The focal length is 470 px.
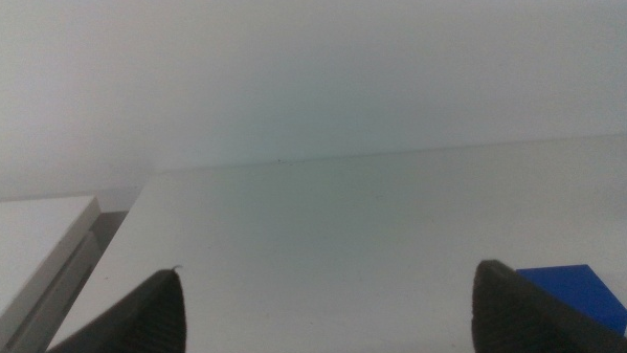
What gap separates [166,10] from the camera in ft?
1.825

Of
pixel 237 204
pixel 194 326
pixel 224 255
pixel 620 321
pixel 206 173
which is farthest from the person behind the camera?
pixel 206 173

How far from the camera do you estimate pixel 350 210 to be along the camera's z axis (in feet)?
1.673

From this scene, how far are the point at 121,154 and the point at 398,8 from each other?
1.307ft

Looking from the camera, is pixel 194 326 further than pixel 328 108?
No

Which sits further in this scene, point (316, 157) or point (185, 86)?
point (316, 157)

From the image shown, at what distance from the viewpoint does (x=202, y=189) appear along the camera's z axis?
585 millimetres

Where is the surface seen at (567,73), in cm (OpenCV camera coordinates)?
(32.1, -13.0, 59.9)

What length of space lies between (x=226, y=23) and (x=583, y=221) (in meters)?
0.439

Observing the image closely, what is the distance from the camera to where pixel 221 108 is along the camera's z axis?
0.608 m

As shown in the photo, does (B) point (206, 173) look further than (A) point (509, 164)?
Yes

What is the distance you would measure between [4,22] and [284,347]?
503mm

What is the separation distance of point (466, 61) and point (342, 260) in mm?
317

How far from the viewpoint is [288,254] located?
0.446 metres

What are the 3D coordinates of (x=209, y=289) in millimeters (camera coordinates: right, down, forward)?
(-89, 97, 407)

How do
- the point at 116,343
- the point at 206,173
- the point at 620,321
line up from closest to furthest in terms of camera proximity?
1. the point at 116,343
2. the point at 620,321
3. the point at 206,173

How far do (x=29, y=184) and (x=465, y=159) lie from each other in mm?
580

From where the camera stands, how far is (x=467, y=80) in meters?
0.600

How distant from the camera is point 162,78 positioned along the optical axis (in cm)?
59.0

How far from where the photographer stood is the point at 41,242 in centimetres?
49.1

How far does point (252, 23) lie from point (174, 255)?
284 mm

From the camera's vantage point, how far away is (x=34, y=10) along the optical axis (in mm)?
553

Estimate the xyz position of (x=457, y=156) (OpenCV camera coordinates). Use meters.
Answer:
(0.186, -0.026, 0.610)
